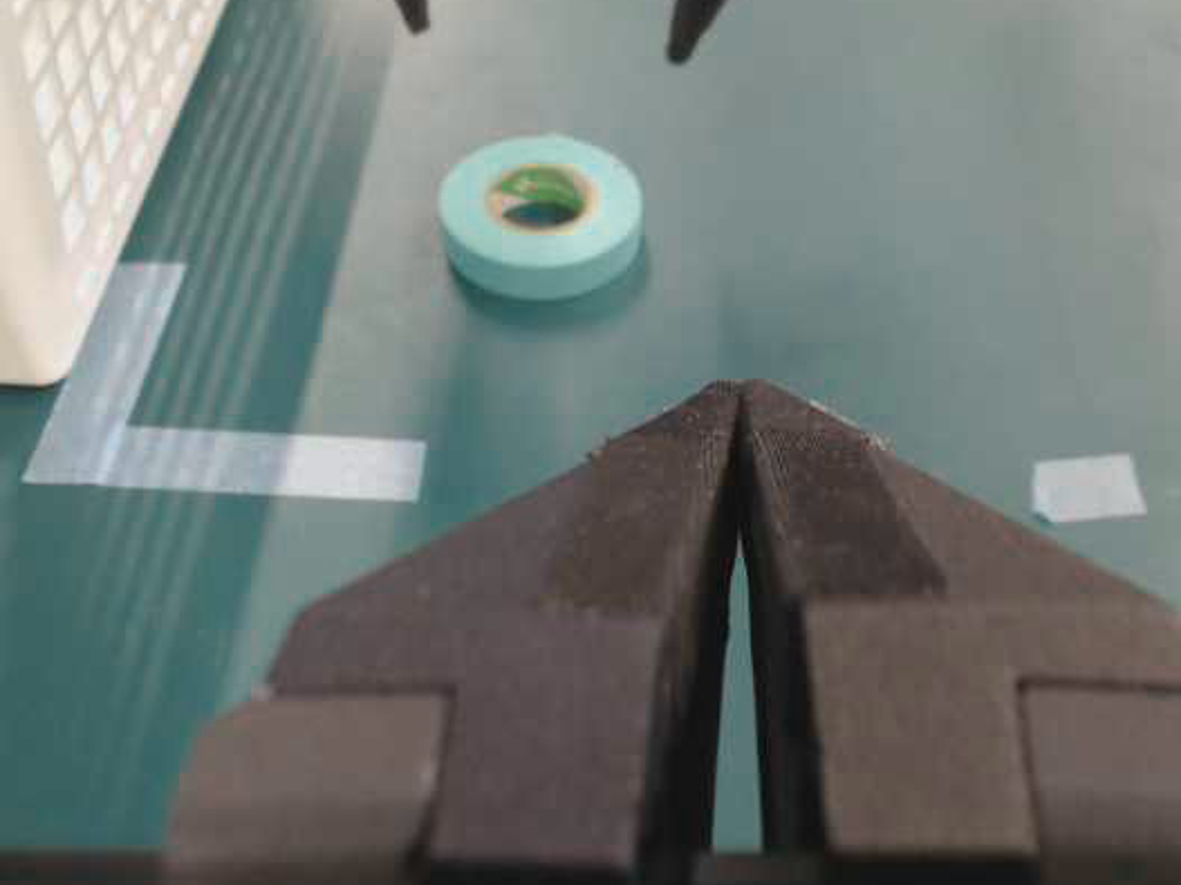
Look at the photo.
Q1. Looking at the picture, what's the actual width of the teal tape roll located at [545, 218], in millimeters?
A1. It measures about 52 millimeters.

